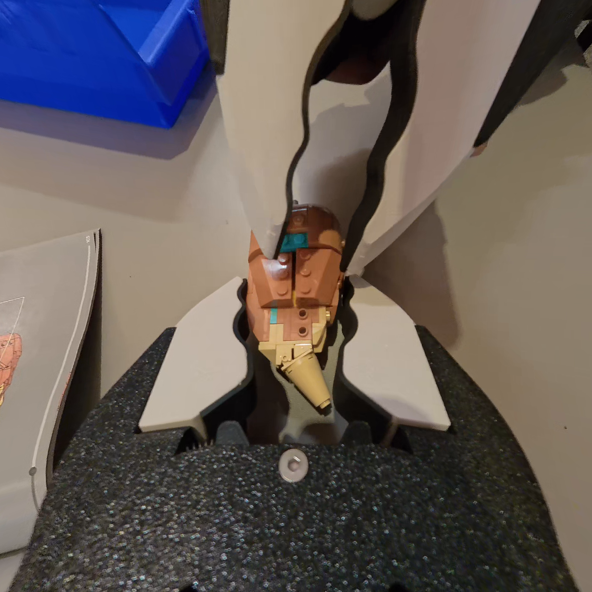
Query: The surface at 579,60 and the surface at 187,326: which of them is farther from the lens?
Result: surface at 579,60
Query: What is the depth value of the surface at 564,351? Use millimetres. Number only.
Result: 138
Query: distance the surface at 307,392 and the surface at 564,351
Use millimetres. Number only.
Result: 149
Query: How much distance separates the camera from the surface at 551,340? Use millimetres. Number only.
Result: 140
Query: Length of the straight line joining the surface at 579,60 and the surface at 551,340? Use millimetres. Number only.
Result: 240
